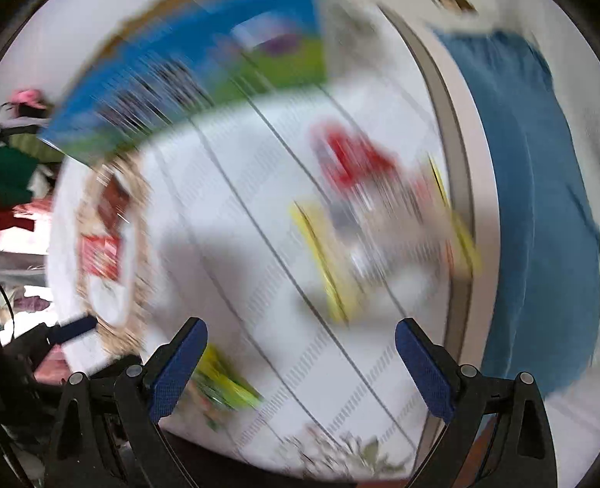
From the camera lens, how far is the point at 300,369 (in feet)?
0.587

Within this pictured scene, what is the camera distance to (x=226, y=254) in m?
0.195

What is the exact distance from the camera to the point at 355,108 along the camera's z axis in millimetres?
182

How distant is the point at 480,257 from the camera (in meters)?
0.150

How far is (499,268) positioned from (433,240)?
2.76 inches

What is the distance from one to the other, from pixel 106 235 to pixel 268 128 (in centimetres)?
26.2

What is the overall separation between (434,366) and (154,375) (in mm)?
95

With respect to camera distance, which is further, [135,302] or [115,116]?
[135,302]

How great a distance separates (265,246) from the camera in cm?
18.7

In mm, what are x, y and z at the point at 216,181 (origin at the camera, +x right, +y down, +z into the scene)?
(-76, -57, 204)

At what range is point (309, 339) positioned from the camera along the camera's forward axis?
0.581 feet

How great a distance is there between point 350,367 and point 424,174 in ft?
0.541

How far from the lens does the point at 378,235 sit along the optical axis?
16.9 centimetres

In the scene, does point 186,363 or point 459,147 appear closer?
point 186,363

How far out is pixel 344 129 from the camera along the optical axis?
0.183 m

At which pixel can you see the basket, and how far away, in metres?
(142, 206), 0.233 metres

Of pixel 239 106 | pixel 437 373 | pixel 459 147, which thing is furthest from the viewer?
pixel 239 106

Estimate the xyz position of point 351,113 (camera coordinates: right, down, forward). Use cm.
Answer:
(4.5, -11.4, 18.3)
